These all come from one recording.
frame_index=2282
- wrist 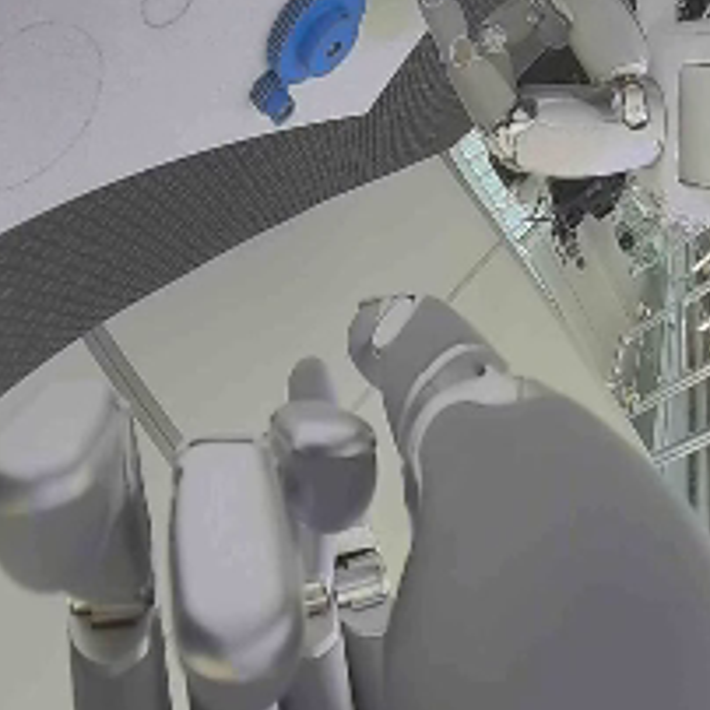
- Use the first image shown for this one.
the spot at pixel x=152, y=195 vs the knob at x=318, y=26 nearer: The knob at x=318, y=26.
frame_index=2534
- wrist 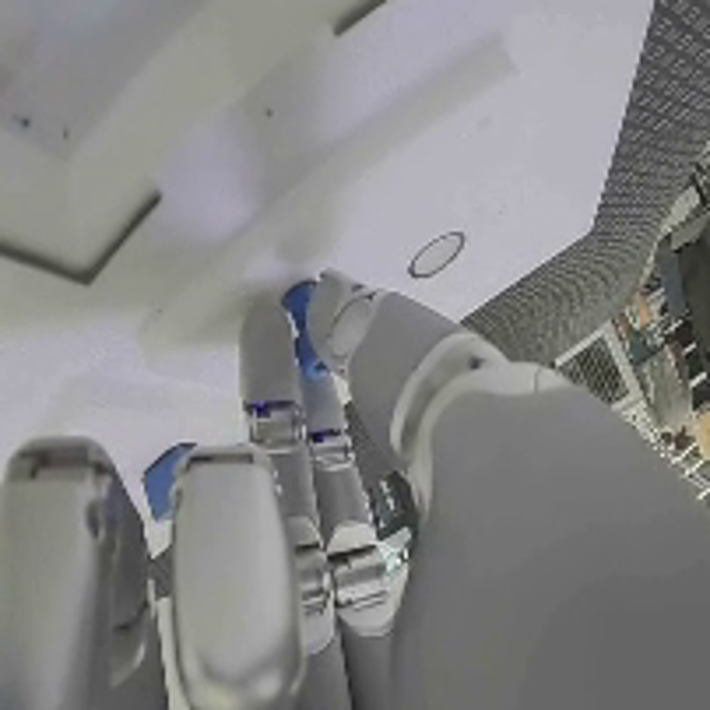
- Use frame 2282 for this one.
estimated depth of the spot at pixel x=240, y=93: 27.0 centimetres.
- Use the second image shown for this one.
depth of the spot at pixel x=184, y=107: 6.1 centimetres.
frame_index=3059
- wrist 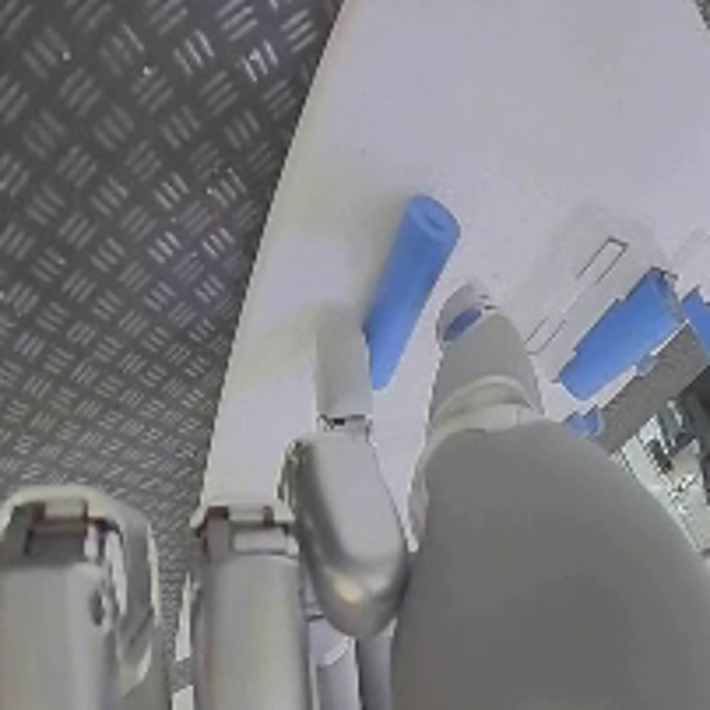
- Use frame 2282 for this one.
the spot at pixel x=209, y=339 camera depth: 107.3 centimetres.
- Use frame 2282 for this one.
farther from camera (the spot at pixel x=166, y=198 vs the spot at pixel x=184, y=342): The spot at pixel x=184, y=342.
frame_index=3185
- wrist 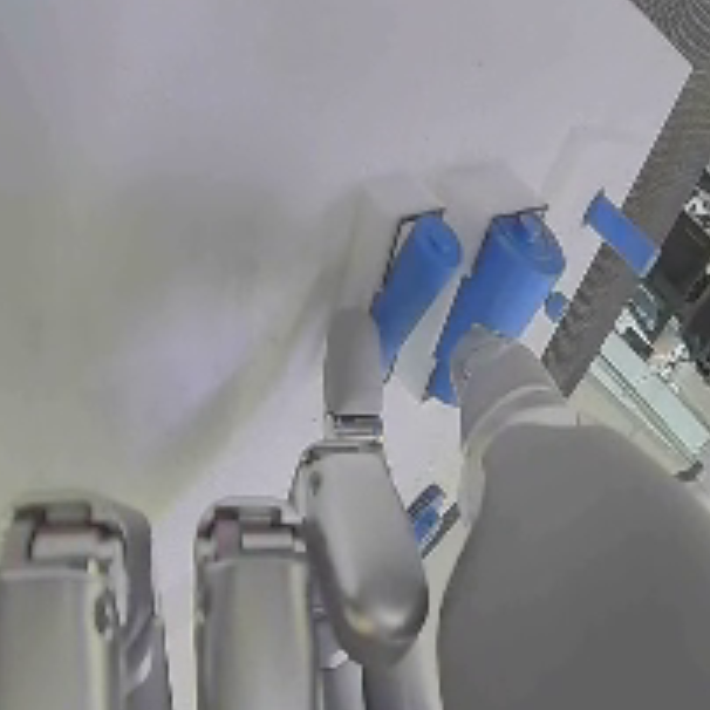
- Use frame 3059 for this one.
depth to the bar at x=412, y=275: 11.6 centimetres.
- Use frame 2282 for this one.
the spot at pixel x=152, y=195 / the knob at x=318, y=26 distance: 12.5 centimetres.
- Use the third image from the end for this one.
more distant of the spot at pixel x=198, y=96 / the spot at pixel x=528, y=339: The spot at pixel x=528, y=339.
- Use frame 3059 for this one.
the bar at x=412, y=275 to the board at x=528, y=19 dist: 5.7 centimetres.
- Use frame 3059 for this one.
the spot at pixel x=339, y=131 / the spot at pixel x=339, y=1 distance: 2.2 centimetres.
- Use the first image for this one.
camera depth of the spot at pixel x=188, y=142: 26.8 centimetres.
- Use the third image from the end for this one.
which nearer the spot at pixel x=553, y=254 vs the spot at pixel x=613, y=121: The spot at pixel x=613, y=121.
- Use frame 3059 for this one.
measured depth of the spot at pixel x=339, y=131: 9.9 centimetres.
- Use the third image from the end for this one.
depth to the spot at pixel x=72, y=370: 11.5 centimetres.
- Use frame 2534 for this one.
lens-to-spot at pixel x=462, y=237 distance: 16.6 centimetres.
